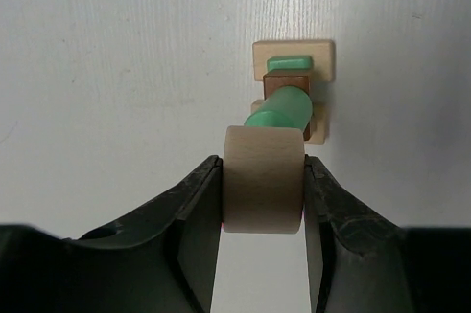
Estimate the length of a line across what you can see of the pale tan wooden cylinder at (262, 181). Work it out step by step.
Real size ≈ 3.9 cm
Edges: (261, 232), (264, 127)
Apparent size = sqrt((264 - 261)^2 + (232 - 127)^2) = 105 px
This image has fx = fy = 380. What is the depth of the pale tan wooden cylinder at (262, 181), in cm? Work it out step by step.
Depth = focal length * real size / apparent size = 380 * 3.9 / 105 = 14.1 cm
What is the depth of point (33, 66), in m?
0.350
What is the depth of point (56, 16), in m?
0.330
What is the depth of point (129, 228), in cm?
7.7
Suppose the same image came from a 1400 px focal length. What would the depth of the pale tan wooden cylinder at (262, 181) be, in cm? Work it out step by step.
Depth = focal length * real size / apparent size = 1400 * 3.9 / 105 = 52.0 cm
